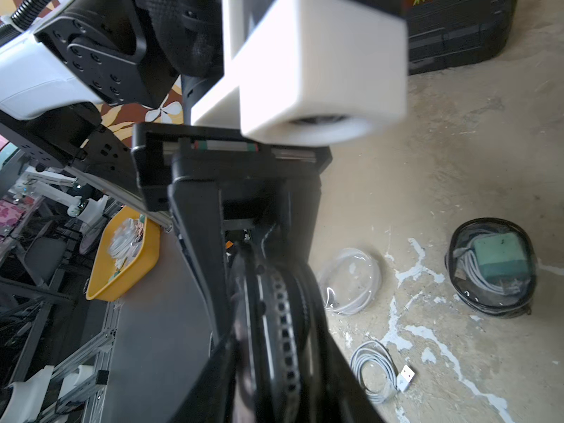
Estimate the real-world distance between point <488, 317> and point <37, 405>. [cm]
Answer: 103.7cm.
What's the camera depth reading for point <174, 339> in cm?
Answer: 53.3cm.
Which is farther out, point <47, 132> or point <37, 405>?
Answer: Point <37, 405>.
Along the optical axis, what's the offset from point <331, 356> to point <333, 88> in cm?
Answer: -3.0cm.
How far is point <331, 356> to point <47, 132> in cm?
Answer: 41.1cm.
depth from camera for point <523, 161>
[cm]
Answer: 34.1cm.
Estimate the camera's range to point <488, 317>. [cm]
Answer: 28.4cm.
